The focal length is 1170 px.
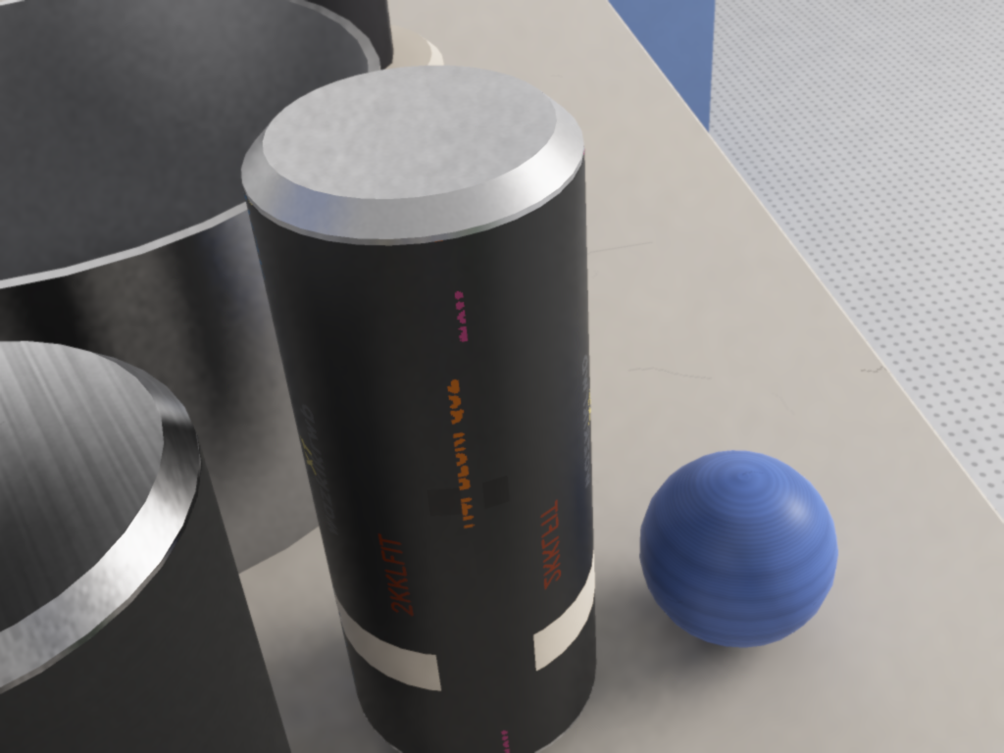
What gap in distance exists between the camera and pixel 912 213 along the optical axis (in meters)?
2.126

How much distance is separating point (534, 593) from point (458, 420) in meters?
0.046

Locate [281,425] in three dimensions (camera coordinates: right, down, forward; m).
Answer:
(-0.052, 0.011, 0.277)

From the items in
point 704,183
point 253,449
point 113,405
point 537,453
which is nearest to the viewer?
point 113,405

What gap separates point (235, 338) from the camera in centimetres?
25.5

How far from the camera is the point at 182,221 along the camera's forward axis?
1.317ft

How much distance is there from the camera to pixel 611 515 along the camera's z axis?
29.9 cm

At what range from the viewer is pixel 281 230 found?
0.168 metres

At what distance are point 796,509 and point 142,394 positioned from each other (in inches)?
5.36

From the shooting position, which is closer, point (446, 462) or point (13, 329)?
point (446, 462)

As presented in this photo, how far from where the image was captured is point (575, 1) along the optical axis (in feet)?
1.905

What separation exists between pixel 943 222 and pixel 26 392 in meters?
2.125

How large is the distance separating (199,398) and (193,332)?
0.017 meters

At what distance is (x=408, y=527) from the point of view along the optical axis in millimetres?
196

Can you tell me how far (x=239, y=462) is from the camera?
27.3 centimetres

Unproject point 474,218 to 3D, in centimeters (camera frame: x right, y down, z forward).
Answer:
(-0.4, -2.2, 16.3)

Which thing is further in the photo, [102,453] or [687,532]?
[687,532]
